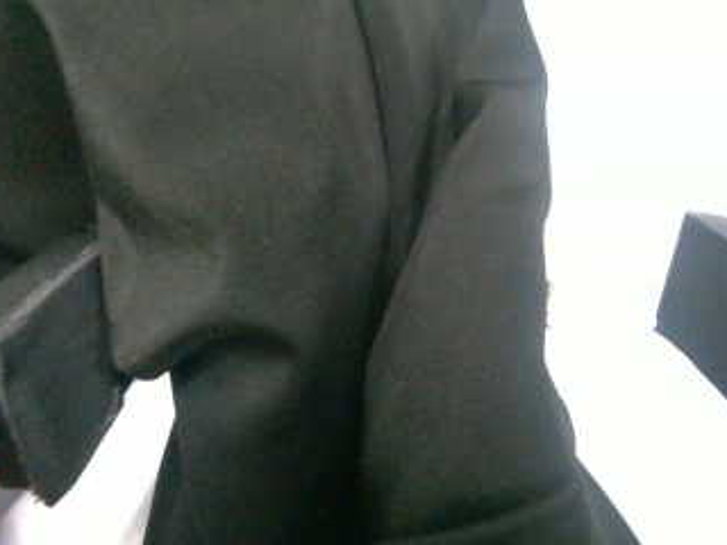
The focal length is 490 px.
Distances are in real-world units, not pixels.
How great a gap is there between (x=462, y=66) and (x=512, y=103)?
0.036 feet

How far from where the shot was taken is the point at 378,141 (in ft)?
0.241

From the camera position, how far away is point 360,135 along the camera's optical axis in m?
0.070

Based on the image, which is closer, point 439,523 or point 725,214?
point 439,523

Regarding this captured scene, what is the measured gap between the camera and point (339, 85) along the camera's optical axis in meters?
0.067

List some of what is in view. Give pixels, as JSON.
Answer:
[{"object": "dark cloth", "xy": [335, 282]}]

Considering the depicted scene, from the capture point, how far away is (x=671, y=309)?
0.284 ft

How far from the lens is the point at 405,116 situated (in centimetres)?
7.6

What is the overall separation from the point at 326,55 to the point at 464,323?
0.134 feet

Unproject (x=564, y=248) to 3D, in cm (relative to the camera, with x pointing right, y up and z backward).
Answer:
(6.1, 0.7, -14.7)

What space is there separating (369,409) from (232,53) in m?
0.047

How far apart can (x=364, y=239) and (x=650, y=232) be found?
4.78 inches

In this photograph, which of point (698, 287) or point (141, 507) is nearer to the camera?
point (698, 287)

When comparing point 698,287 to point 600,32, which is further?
point 600,32

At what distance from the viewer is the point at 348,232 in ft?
0.223

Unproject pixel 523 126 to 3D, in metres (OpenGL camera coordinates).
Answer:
(0.025, 0.023, -0.076)

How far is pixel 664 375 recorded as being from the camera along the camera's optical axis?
0.138 metres

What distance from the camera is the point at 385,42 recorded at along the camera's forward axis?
73 millimetres
